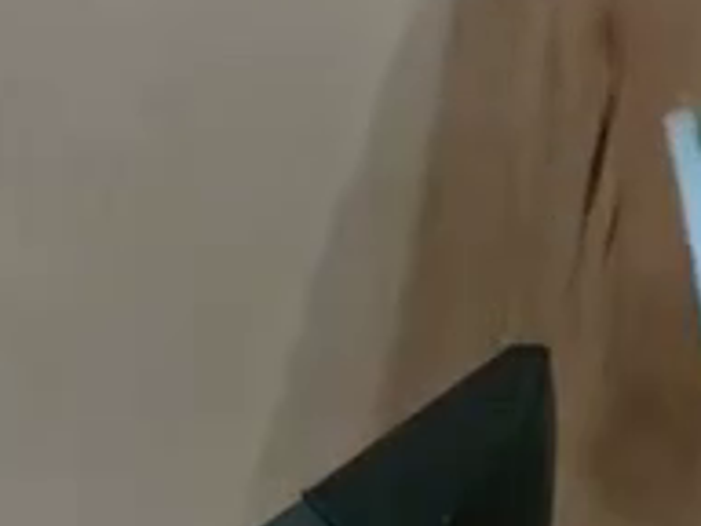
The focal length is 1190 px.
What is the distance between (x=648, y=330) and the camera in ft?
0.36

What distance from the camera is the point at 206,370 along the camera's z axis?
0.12 meters

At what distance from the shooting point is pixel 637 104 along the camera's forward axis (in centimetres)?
10.7

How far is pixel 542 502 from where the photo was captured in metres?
0.10

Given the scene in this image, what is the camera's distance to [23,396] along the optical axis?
0.408ft

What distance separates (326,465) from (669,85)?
0.05 metres

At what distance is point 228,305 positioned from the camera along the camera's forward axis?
0.12m

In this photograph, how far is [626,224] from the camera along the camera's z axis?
0.358 feet

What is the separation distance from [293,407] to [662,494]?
0.04 meters

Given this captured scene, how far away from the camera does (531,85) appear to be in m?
0.11

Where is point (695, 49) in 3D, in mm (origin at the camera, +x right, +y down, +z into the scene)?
(32, -20, 105)

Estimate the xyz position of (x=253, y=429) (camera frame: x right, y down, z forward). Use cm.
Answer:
(-0.8, 1.6, 12.0)

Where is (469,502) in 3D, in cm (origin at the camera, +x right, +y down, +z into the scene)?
(0.8, 1.5, 7.7)

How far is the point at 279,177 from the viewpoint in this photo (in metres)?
0.12
